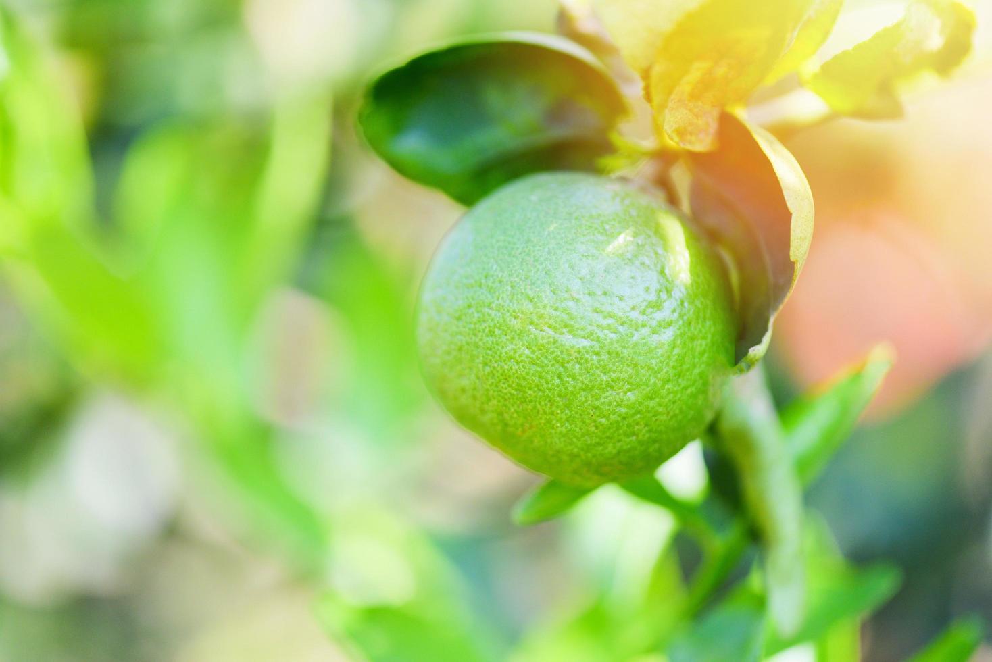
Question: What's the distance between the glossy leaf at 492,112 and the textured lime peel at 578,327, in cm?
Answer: 4.8 centimetres

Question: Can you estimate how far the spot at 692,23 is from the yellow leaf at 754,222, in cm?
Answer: 3.1 centimetres

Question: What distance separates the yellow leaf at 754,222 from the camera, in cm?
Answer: 19.6 centimetres

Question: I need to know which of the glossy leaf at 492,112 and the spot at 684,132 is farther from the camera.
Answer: the glossy leaf at 492,112

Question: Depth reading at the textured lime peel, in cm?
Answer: 19.4 centimetres

